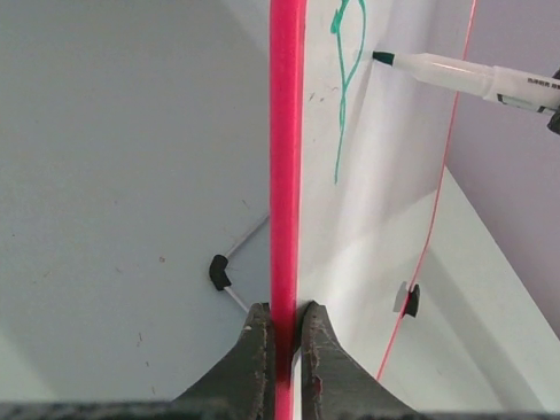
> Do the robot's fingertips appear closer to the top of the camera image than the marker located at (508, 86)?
no
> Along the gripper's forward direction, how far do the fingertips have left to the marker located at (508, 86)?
5.3 cm
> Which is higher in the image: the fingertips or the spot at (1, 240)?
the spot at (1, 240)
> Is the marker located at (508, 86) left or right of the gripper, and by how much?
6.6 cm to the right
